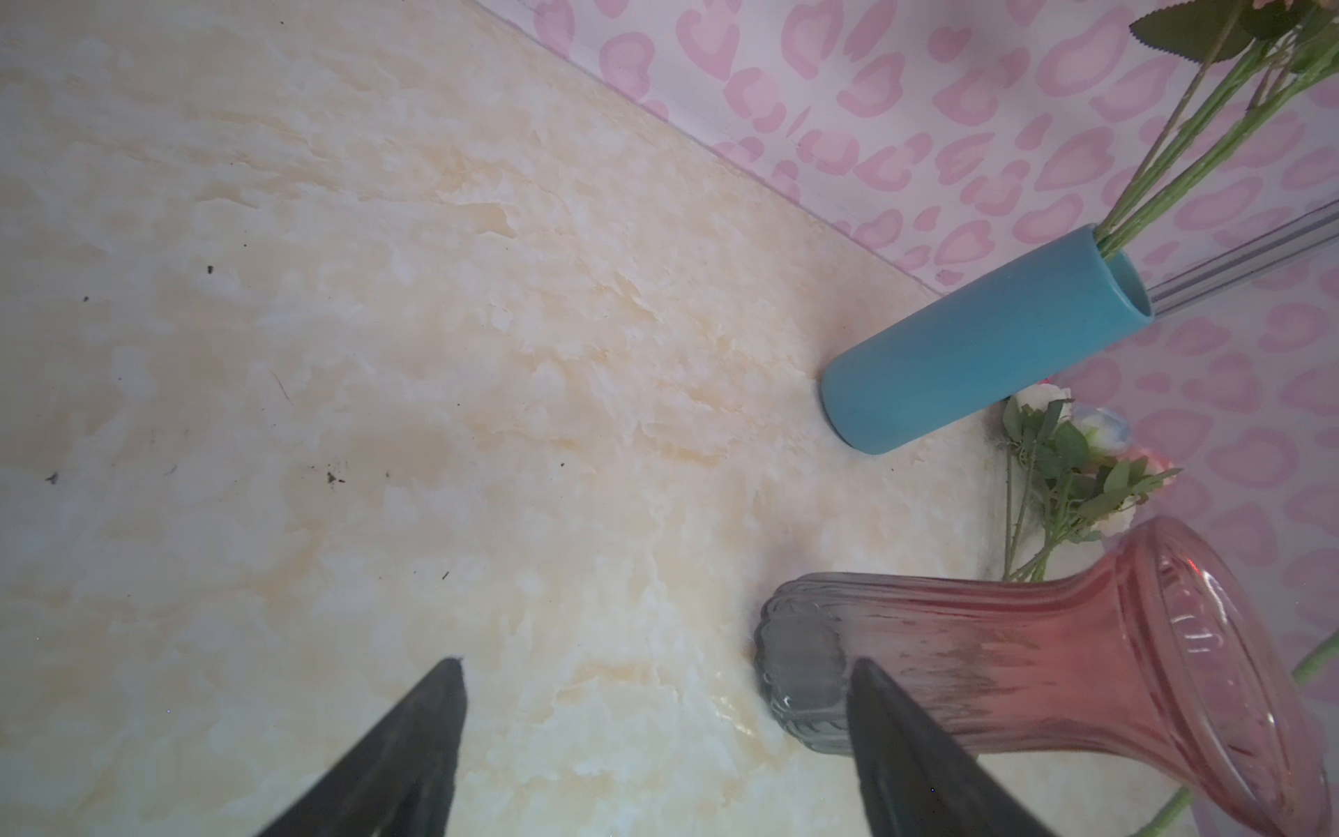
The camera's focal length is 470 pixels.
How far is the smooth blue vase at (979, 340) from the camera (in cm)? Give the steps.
Real size ≈ 8.2 cm
Opposite edges: (955, 291), (1007, 395)
Size in the image = √((1007 - 955)² + (395 - 291)²) = 116 px
Distance from the camera = focal length × real size / size in the image = 470 × 8.2 / 116 = 33.2 cm
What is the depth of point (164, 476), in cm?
21.2
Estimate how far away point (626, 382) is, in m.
0.353
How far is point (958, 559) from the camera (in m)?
0.470
